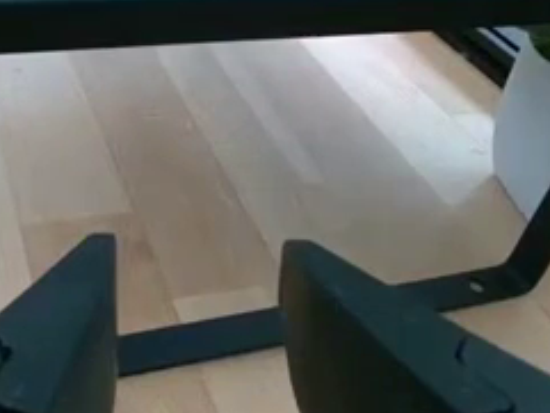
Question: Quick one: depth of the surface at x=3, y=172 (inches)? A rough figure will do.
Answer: I'd estimate 12 in.

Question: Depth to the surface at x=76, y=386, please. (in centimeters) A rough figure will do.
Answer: That's 7 cm.

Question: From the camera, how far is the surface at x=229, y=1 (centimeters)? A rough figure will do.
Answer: It's 16 cm away.

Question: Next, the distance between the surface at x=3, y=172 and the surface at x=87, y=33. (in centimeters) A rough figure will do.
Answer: approx 17 cm

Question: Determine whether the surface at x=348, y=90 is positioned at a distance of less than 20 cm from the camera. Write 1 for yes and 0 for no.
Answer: 0

